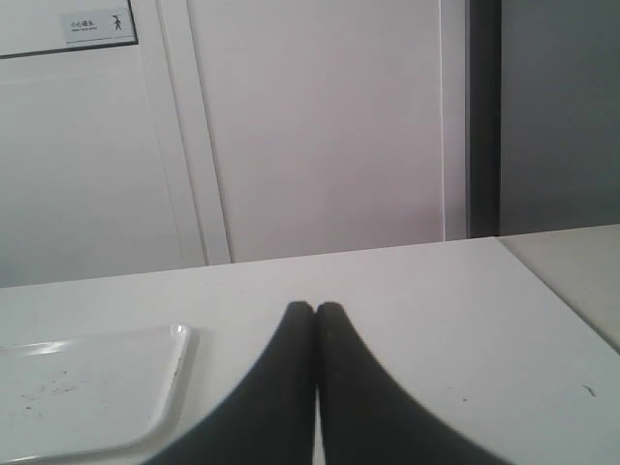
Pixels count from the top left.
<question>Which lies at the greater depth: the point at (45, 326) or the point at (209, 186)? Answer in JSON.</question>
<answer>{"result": "point at (209, 186)"}</answer>
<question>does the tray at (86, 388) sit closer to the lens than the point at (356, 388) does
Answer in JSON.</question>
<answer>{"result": false}</answer>
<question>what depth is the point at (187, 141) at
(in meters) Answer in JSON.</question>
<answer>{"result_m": 0.796}</answer>
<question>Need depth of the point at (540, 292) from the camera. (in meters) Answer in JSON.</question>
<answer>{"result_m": 0.575}</answer>
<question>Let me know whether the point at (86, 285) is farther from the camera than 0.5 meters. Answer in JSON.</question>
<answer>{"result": true}</answer>
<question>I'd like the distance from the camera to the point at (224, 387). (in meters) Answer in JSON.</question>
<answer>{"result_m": 0.452}</answer>
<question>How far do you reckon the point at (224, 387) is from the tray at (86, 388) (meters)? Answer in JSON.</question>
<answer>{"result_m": 0.136}</answer>
